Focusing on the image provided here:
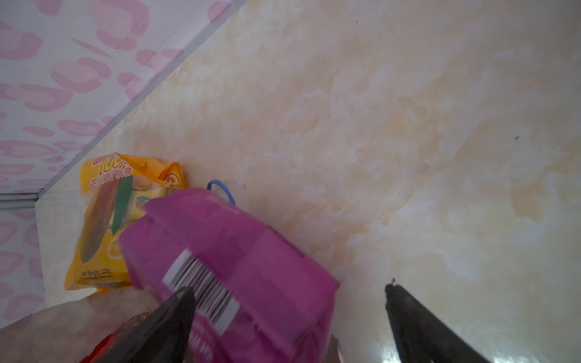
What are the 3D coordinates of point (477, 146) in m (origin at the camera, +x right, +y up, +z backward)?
(0.122, 0.022, -0.131)

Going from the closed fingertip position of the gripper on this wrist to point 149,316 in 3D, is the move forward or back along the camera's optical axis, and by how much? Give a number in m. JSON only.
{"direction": "back", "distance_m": 0.019}

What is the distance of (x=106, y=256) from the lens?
196mm

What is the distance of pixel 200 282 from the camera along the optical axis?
0.370 ft

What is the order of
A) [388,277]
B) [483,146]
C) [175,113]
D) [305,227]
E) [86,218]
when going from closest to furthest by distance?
[483,146]
[388,277]
[305,227]
[86,218]
[175,113]

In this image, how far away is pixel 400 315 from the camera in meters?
0.08

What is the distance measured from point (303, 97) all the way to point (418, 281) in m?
0.16

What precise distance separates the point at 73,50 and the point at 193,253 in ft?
1.00

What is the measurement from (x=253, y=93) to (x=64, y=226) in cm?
53.2

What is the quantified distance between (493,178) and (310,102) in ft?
0.45

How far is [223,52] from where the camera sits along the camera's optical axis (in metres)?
0.23

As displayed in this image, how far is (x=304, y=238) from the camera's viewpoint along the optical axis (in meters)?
0.18

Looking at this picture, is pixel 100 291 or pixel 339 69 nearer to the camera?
pixel 339 69

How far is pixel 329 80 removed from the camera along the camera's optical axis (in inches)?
6.84

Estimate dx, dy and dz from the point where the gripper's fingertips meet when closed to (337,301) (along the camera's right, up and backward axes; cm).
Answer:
(4.2, -4.4, -7.8)

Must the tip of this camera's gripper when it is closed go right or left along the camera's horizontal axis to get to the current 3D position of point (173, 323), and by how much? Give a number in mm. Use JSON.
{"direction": "left", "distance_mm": 44}

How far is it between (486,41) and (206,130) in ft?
0.82

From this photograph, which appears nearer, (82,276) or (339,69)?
(339,69)

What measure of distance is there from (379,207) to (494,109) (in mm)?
90

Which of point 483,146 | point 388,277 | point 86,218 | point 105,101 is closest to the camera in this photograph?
point 483,146

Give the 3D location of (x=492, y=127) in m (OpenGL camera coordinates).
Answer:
(0.128, 0.033, -0.127)

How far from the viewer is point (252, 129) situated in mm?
211

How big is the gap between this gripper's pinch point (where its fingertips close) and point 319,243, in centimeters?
8.9

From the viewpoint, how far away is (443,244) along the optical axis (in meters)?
0.14

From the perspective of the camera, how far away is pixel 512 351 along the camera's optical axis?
12.4 cm

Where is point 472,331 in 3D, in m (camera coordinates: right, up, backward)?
(0.120, -0.091, -0.133)
